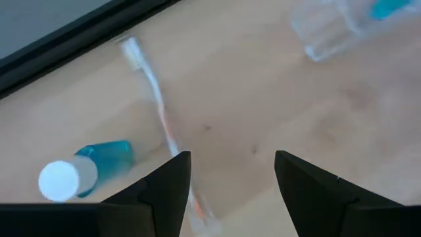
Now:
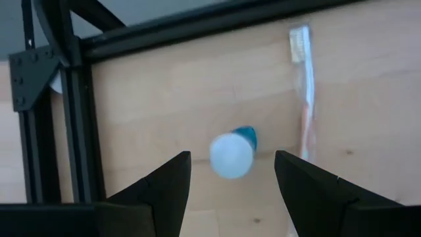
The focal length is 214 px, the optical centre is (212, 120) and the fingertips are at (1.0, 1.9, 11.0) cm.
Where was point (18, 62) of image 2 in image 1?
out of view
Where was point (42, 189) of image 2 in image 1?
out of view
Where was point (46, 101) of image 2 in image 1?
out of view
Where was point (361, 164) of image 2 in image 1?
[219, 133]
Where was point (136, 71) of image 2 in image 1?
out of view
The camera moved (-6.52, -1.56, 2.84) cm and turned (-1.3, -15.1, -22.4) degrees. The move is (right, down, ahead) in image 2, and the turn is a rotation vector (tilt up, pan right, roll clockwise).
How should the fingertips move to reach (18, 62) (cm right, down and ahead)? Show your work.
In image 1: out of view, so can't triangulate
Depth by eye ≈ 20.1 cm
Right of the camera ≈ -18.5 cm
Down from the camera ≈ -5.6 cm
Offset = (right, down, depth) − fingertips = (-18.5, -5.6, 20.1) − (1.0, 1.9, 11.0) = (-19.5, -7.5, 9.1) cm
Between the fingers? no
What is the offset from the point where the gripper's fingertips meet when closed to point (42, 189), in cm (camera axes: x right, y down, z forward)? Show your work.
In image 1: out of view, so can't triangulate
Depth by eye ≈ 19.4 cm
Right of the camera ≈ -15.6 cm
Down from the camera ≈ 6.4 cm
Offset = (right, down, depth) − fingertips = (-15.6, 6.4, 19.4) − (1.0, 1.9, 11.0) = (-16.6, 4.5, 8.4) cm
Between the fingers? no
